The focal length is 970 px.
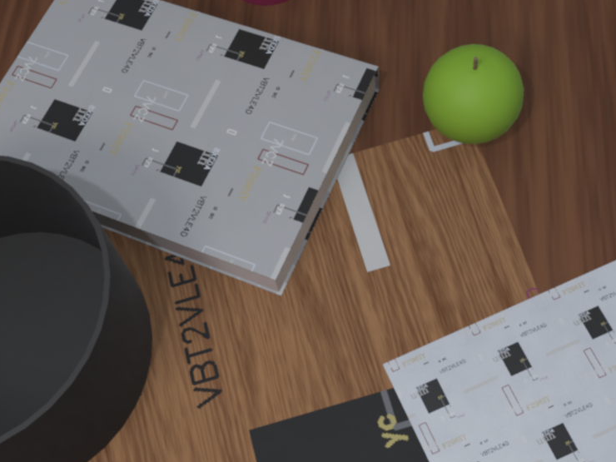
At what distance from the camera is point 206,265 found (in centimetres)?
59.5

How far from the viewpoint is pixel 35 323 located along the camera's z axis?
0.588 m

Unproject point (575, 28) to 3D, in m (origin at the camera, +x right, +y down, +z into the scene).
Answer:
(0.178, -0.134, 0.640)

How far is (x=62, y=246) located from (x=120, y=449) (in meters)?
0.136

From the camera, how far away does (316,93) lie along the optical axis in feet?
2.001

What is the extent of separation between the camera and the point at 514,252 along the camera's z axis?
0.578 metres

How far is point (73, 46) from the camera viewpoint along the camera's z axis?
2.121 ft

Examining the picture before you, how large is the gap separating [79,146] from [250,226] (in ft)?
0.418

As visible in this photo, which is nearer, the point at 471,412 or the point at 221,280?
the point at 471,412

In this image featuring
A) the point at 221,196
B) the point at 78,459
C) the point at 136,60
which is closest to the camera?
the point at 78,459

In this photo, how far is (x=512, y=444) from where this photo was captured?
1.739 feet

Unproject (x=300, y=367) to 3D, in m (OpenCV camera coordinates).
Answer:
(-0.005, 0.079, 0.562)

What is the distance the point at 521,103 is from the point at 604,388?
0.573ft

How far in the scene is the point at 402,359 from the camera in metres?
0.557

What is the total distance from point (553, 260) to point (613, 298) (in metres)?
0.040

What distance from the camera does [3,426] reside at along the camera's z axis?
56.2cm

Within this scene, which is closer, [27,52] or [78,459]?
[78,459]

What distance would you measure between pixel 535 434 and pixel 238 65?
0.293 meters

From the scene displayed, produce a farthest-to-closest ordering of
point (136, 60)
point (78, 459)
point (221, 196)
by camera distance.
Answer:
point (136, 60)
point (221, 196)
point (78, 459)

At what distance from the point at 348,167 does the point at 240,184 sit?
7.3 cm

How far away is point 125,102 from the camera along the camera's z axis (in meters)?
0.623

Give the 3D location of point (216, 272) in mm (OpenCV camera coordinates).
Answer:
(-56, 26, 593)
